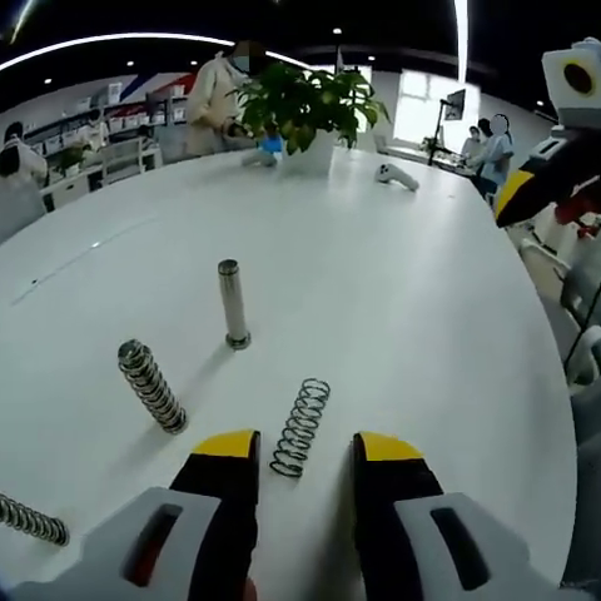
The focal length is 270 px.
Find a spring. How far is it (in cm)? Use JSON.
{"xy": [294, 443], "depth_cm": 11.9}
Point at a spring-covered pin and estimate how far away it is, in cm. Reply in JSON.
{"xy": [138, 366], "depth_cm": 8.4}
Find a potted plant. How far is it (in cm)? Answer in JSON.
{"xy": [313, 107], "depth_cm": 48.1}
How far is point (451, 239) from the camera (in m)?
0.351
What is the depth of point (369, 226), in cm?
35.0
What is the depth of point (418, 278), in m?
0.249
